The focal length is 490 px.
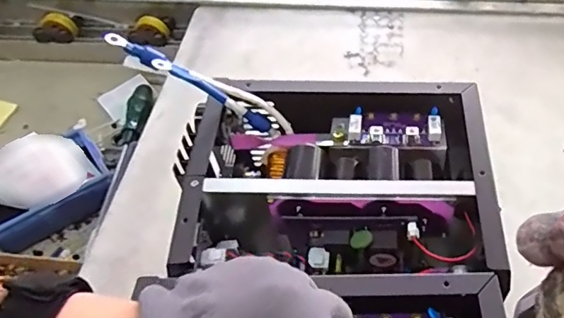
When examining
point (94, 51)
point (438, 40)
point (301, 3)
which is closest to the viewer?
point (438, 40)

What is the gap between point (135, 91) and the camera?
755 mm

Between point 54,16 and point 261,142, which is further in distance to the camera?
point 54,16

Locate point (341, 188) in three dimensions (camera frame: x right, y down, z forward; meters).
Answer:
(0.045, 0.021, 0.363)

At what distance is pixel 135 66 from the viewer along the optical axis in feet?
2.616

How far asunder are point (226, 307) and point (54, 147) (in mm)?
531

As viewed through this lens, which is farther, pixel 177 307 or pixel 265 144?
pixel 265 144

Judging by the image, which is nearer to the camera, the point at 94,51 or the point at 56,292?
the point at 56,292

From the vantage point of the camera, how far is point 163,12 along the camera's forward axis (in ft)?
2.590

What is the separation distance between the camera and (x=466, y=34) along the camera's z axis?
65.8 centimetres

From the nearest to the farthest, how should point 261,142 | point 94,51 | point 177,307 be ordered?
1. point 177,307
2. point 261,142
3. point 94,51

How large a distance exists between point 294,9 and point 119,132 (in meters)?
0.300

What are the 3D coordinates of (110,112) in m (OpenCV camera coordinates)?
(-0.235, -0.065, 0.754)

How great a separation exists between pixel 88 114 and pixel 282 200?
48.7 centimetres

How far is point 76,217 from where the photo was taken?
2.130 feet

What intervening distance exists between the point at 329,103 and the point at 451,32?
31.4 centimetres

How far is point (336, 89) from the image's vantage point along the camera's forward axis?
425 mm

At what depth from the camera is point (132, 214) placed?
1.867 ft

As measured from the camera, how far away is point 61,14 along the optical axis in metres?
0.810

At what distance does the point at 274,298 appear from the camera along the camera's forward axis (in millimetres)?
211

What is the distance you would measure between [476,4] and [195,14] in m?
0.411

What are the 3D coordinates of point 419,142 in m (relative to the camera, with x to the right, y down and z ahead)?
(0.118, -0.015, 0.404)

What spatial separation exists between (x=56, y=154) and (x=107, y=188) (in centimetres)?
8.9
